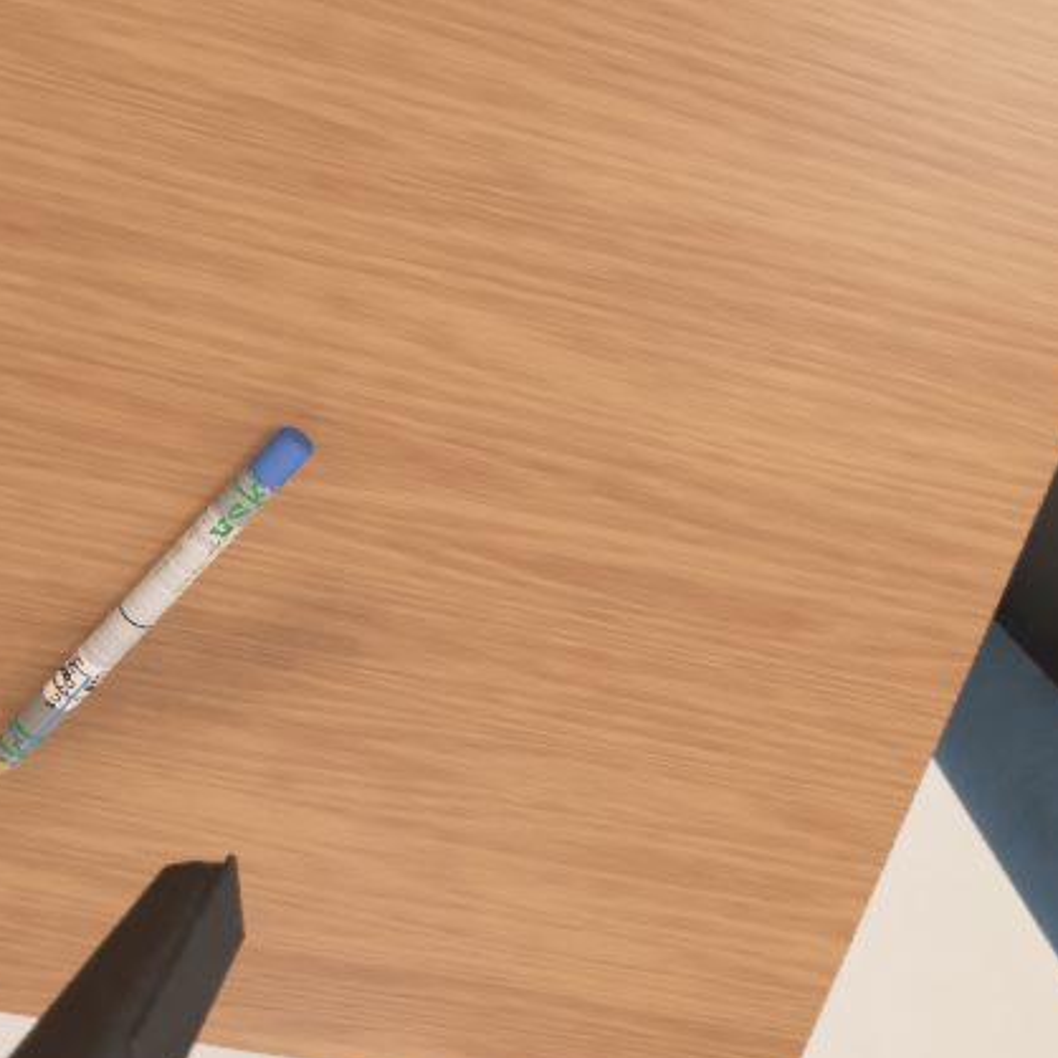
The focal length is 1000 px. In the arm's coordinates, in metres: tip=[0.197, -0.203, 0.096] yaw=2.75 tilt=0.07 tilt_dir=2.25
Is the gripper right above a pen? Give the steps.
Pen: pixel (150, 601)
Going straight down, the gripper lands at: (599, 444)
Offset right in the picture ≈ -0.122 m
Offset up in the picture ≈ -0.041 m
Picture right, in the arm's axes = (cos(yaw), sin(yaw)) = (cos(2.75), sin(2.75)) = (-0.924, 0.382)
Picture up, in the arm's axes = (-sin(yaw), cos(yaw)) = (-0.382, -0.924)
Move = offset right × picture right + offset up × picture up = -0.122 × (-0.924, 0.382) + (-0.041) × (-0.382, -0.924) = (0.128, -0.009) m
Target = tip + move = (0.197, -0.203) + (0.128, -0.009) = (0.325, -0.212) m
Length of the move = √(0.128² + (-0.009)²) = 0.128 m
Lined up (within 0.02 m)? 0.128 ≥ 0.02, so no
